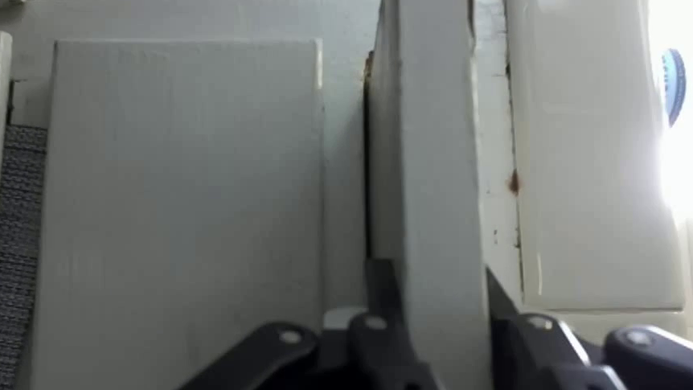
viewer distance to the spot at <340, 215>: 0.241 metres
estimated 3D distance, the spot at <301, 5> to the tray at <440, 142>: 0.144 metres
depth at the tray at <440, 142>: 0.146 metres
